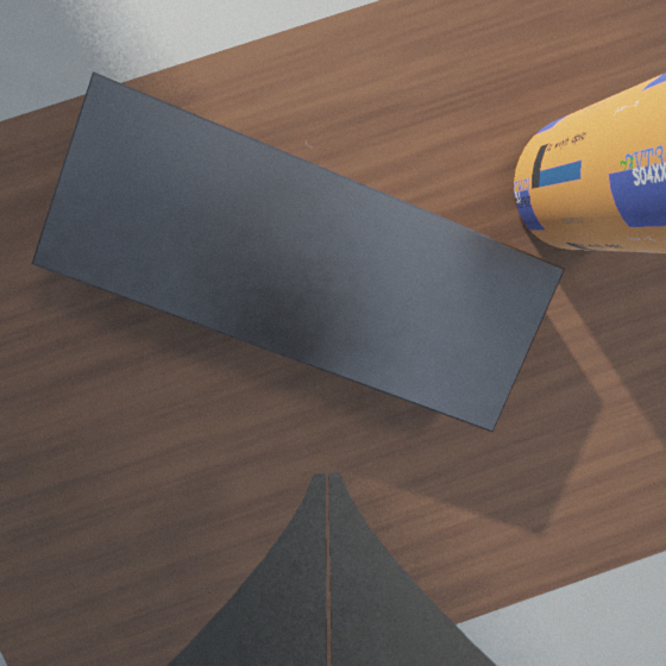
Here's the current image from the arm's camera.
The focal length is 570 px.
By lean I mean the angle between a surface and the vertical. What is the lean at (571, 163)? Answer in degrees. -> approximately 0°
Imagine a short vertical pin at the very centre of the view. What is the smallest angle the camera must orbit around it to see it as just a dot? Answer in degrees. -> approximately 11°
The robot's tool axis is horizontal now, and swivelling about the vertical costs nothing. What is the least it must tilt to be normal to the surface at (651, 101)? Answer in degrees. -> approximately 0°
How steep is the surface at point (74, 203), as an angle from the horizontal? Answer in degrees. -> approximately 0°
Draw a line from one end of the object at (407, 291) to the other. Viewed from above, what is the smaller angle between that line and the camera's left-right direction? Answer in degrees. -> approximately 21°
